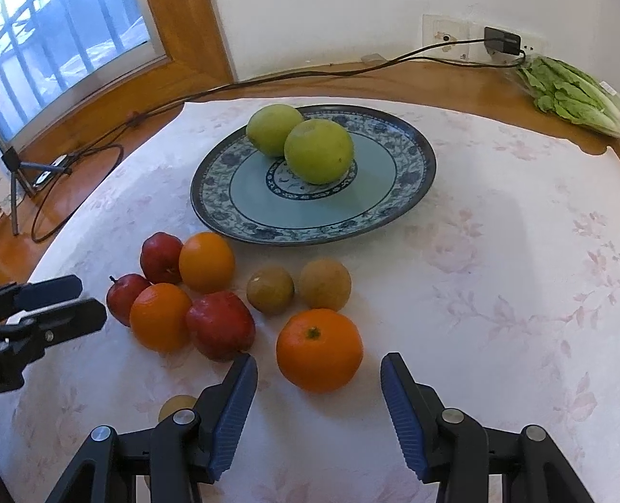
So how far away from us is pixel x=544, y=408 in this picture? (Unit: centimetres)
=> 9.3
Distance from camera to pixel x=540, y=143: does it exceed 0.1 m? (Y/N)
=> Y.
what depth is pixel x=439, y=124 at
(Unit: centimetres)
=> 25.4
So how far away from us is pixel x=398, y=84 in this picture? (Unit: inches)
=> 13.7
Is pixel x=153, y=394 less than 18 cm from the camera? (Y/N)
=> Y.
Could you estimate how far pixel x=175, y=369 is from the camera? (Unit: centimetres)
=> 13.8
